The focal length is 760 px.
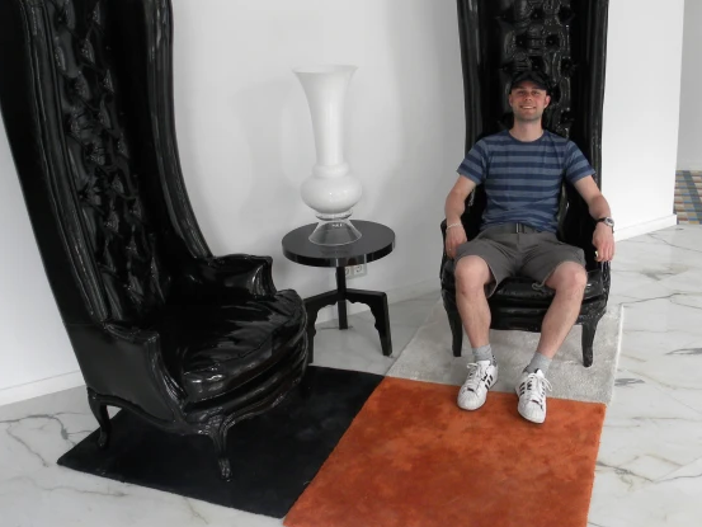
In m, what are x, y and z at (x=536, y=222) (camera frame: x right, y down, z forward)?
(0.70, -0.15, 2.86)

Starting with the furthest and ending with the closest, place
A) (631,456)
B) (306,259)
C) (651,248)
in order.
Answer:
(651,248), (306,259), (631,456)

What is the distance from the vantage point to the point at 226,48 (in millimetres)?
2928

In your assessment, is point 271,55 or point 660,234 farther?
point 660,234

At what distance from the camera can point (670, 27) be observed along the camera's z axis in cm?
396

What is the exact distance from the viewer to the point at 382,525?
2.12 m

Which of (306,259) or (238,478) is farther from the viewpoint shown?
(306,259)

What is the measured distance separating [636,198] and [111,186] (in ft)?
9.61

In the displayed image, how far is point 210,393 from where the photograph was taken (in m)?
2.25

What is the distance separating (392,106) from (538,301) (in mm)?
1166

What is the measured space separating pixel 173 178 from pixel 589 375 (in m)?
1.65

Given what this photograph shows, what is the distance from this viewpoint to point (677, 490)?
7.11ft

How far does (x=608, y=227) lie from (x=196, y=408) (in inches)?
59.9

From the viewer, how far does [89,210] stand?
7.94 ft

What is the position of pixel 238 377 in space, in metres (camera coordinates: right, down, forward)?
(-0.33, 0.34, 2.29)

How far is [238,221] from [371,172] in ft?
2.10

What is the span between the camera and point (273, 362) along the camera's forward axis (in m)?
2.39

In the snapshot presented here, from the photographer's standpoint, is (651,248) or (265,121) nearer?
(265,121)

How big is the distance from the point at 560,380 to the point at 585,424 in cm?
29

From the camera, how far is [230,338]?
7.76 ft

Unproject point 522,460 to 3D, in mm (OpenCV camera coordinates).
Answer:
(527, 603, 2342)

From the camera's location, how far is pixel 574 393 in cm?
268

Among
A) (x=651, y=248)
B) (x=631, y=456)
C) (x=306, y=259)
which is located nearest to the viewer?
(x=631, y=456)
